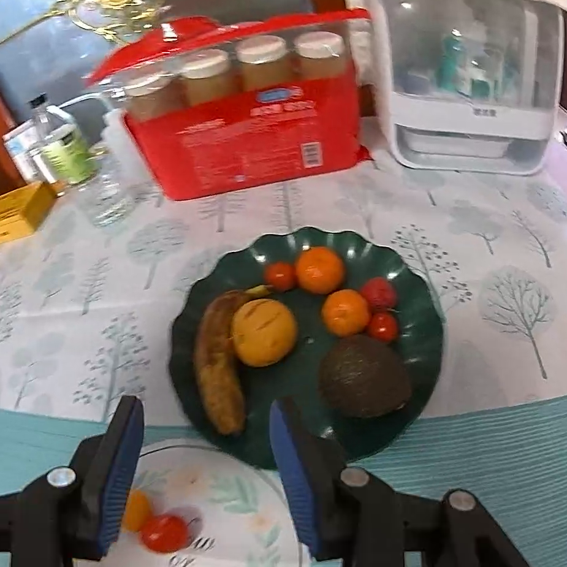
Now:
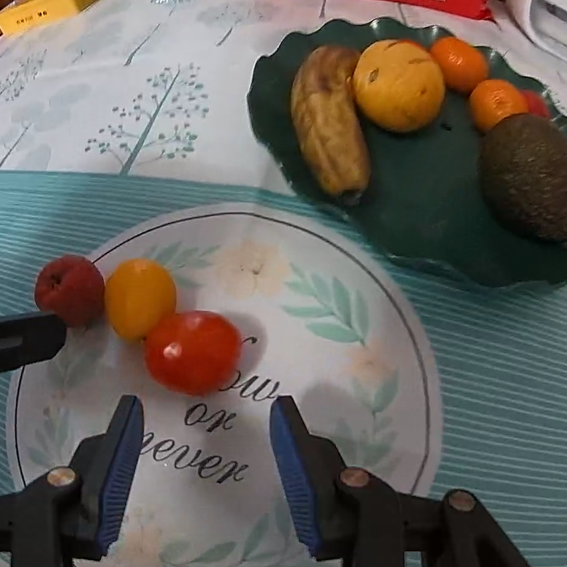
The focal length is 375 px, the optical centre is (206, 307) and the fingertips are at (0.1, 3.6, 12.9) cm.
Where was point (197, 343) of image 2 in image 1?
[164, 532]
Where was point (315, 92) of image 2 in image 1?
[204, 366]
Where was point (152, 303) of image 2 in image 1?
[139, 510]
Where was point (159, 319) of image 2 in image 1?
[144, 519]
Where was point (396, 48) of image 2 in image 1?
[254, 314]
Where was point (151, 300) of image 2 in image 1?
[138, 508]
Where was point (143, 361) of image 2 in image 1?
[139, 541]
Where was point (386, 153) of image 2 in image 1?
[263, 382]
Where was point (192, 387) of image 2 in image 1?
[167, 551]
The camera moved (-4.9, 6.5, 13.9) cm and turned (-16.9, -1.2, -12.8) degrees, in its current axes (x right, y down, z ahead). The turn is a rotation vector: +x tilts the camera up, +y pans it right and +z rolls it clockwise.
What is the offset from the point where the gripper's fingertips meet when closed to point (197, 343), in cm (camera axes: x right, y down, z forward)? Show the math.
Same point in image 1: (164, 532)
Lens distortion: too large to triangulate
Depth ≈ 13.5 cm
Right of the camera = (x − centre x) × depth / focal length = (197 − 206) × 13.5 / 375 = -0.3 cm
Down from the camera = (y − centre y) × depth / focal length = (343 − 307) × 13.5 / 375 = 1.3 cm
Offset = (right, down, depth) − fingertips = (-0.3, 1.3, 13.5) − (0.1, 3.6, 12.9) = (-0.4, -2.3, 0.6) cm
If I closed now, would that point be between the fingertips? no
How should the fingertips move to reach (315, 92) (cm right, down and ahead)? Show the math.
Same point in image 1: (204, 366)
Lens distortion: too large to triangulate
Depth ≈ 15.9 cm
Right of the camera ≈ 5.5 cm
Down from the camera ≈ -10.8 cm
Offset = (right, down, depth) − fingertips = (5.5, -10.8, 15.9) − (0.1, 3.6, 12.9) = (5.4, -14.4, 3.0) cm
If I closed now, would that point be between the fingertips? no
